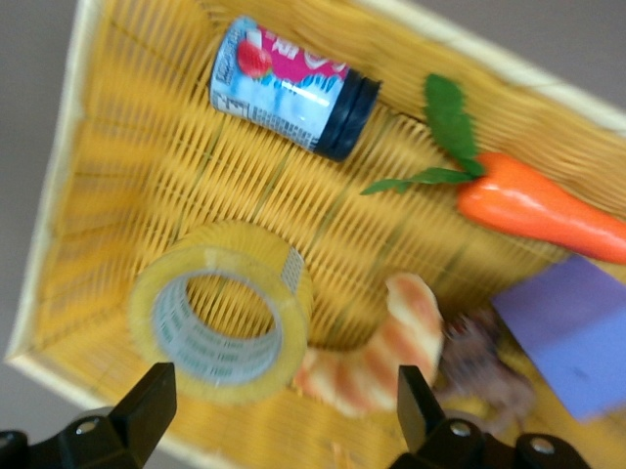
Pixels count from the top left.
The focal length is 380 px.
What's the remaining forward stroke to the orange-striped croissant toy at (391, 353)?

That'd be 8.3 centimetres.

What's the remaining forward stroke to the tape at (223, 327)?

That'd be 12.3 centimetres.

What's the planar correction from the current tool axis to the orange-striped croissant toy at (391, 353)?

You'd move 6.2 centimetres right and 2.8 centimetres down.

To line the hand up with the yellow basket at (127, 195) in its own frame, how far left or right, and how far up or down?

The gripper should go 11.2 centimetres left and 7.6 centimetres up.

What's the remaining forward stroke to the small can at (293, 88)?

That'd be 3.6 centimetres.

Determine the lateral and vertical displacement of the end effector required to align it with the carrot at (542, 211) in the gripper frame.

The in-plane displacement from the gripper axis to the carrot at (542, 211) amounts to 13.9 centimetres right and 6.8 centimetres up.

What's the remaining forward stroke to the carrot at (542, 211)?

That'd be 5.4 centimetres.

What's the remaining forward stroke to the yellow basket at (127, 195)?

That'd be 9.5 centimetres.

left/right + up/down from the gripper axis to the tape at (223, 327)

The sideways and vertical offset from the gripper's axis to the tape at (223, 327) is 5.8 centimetres left and 2.5 centimetres down.

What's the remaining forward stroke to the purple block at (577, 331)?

That'd be 3.5 centimetres.

